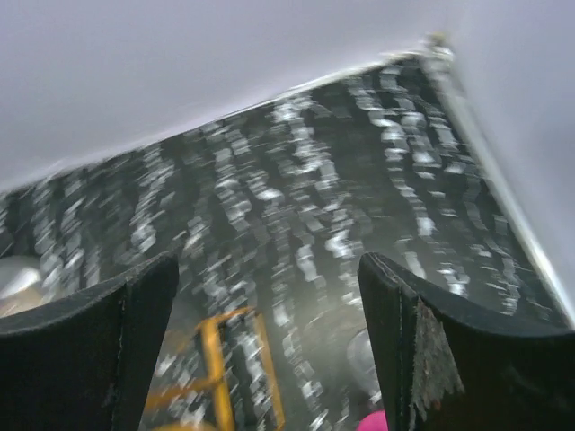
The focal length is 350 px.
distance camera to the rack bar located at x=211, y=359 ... 45 centimeters
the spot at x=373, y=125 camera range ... 58 centimeters
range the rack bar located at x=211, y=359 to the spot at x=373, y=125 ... 43 centimeters
